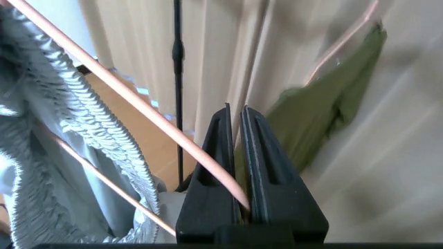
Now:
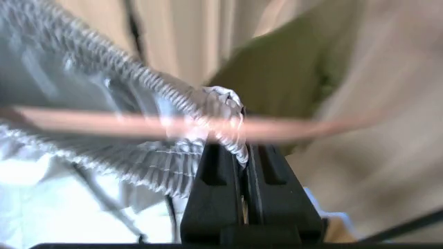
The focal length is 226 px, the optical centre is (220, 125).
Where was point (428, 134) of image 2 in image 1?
[435, 183]
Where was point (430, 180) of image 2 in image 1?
[436, 228]
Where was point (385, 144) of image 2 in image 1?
[393, 187]
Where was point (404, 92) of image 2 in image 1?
[414, 141]
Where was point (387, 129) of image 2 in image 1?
[396, 173]
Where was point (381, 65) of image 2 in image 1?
[395, 115]
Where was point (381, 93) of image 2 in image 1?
[392, 139]
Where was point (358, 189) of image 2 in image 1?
[362, 227]
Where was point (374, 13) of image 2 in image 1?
[391, 71]
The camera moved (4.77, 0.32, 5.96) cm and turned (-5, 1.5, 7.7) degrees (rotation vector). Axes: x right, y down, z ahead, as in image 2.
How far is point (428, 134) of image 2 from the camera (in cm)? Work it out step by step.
Match in image 1: (435, 183)
Lens distortion: small
With the camera's turn undone = (435, 183) rotated by (5, -1.5, -7.7) degrees = (426, 134)
Shift in x = 426 - 428 = -2 px, too small to triangulate
Depth by eye ≈ 54.3 cm
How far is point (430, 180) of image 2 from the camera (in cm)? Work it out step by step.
Match in image 1: (436, 228)
Lens distortion: small
With the camera's turn undone = (436, 228) rotated by (5, -1.5, -7.7) degrees = (429, 175)
Shift in y = 175 - 180 = -5 px, too small to triangulate
Depth by eye ≈ 64.9 cm
